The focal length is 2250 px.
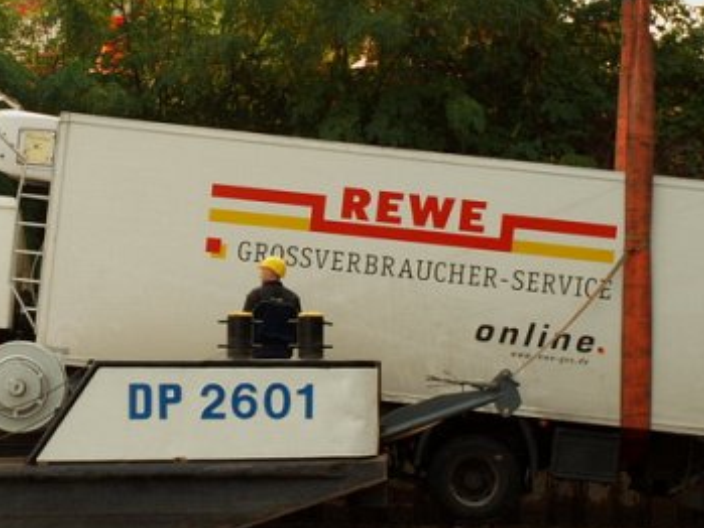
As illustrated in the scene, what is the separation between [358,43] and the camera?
913 inches

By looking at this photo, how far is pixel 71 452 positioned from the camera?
658 inches

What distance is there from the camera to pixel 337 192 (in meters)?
19.1

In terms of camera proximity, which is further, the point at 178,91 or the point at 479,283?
the point at 178,91

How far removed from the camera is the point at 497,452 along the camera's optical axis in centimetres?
1920

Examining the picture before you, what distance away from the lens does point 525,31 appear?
2354 cm

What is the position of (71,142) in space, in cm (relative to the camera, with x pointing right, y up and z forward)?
(-236, 103, 1889)

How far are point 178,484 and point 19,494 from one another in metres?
1.20

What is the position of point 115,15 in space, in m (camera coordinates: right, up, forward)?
(-2.60, 2.75, 24.74)

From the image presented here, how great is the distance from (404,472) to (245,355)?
2.24 meters

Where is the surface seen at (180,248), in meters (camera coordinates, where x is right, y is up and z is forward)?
(-1.45, 0.13, 19.01)

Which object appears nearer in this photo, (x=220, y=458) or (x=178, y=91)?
(x=220, y=458)

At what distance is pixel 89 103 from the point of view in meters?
23.3

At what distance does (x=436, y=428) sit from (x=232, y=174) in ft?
9.13

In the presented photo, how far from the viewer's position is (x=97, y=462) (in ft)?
55.0

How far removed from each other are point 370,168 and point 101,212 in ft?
7.55

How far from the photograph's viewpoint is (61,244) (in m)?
18.9

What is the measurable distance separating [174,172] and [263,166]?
755mm

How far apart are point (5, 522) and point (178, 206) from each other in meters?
3.49

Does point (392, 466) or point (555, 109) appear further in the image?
point (555, 109)

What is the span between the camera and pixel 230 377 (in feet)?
56.0
